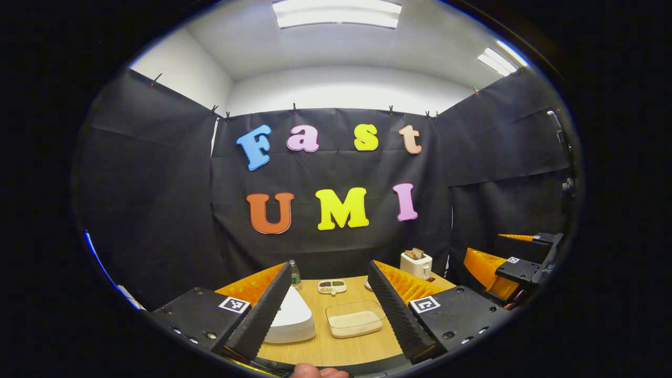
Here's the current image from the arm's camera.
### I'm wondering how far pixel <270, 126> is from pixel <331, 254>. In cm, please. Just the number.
109.1

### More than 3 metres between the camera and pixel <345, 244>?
nope

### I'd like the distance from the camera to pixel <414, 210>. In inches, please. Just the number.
41.8

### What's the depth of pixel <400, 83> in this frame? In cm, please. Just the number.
149.6

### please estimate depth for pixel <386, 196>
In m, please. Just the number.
1.089

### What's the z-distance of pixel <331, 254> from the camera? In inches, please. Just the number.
39.3

